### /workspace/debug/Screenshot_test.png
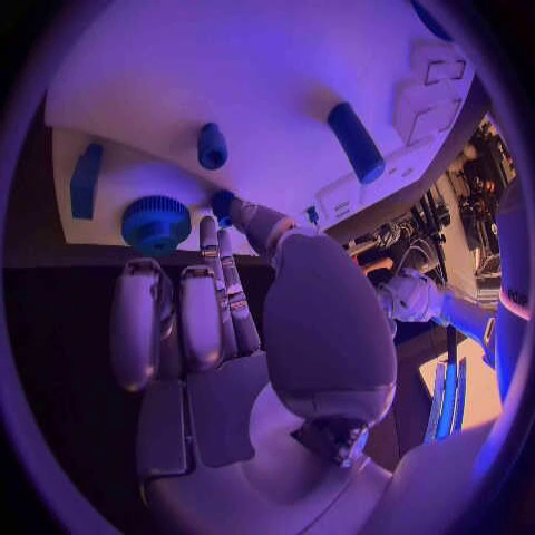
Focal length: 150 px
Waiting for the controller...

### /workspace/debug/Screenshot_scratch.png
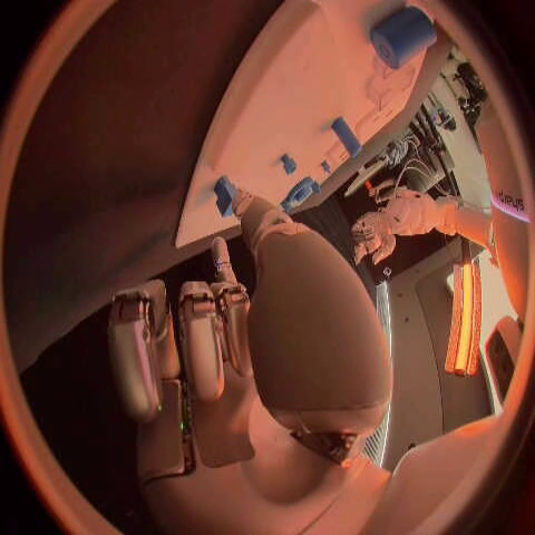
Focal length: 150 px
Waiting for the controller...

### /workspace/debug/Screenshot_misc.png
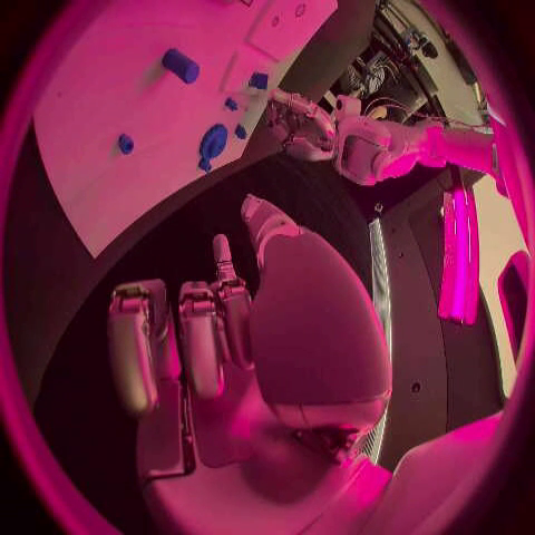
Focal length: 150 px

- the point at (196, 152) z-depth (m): 0.222
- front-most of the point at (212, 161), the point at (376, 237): point at (212, 161)
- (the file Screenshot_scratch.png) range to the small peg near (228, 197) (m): 0.119
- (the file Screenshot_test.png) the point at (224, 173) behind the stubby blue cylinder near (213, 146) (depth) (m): 0.038
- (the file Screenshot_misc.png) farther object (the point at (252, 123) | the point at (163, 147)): point at (252, 123)
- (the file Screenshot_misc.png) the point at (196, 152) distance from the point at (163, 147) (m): 0.081
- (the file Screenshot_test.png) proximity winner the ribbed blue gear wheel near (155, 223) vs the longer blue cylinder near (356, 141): longer blue cylinder
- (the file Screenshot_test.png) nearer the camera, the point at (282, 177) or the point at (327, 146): point at (327, 146)
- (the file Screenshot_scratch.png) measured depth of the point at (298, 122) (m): 0.098
